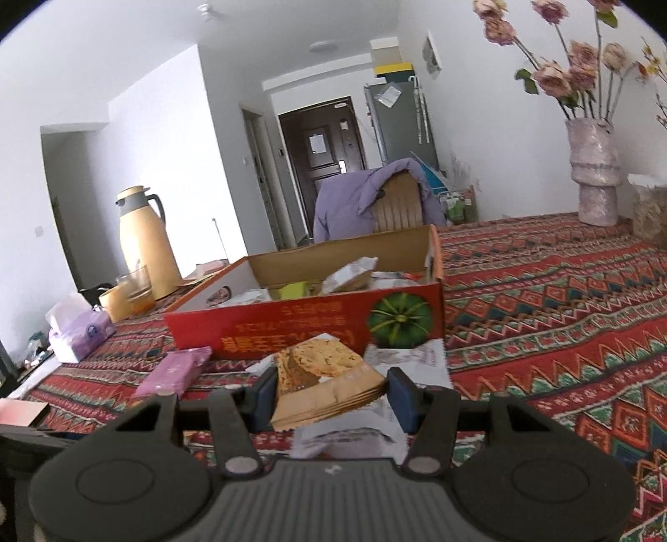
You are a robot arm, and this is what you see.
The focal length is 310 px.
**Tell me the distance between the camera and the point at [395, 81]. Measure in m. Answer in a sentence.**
Along the camera's viewing axis, the point at [395, 81] is 2.49 m out.

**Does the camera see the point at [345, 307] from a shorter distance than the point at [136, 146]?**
Yes.

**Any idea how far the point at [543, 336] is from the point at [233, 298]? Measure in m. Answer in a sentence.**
The straight-line distance between the point at [543, 336] and the point at [233, 298] is 0.41 m.

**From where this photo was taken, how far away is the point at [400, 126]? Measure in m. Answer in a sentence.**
The camera depth at the point at [400, 126] is 2.65 m.

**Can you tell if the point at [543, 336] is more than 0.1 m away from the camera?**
Yes.

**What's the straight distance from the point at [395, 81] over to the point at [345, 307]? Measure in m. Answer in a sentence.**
A string stretched from the point at [395, 81] to the point at [345, 307] would measure 3.18 m.

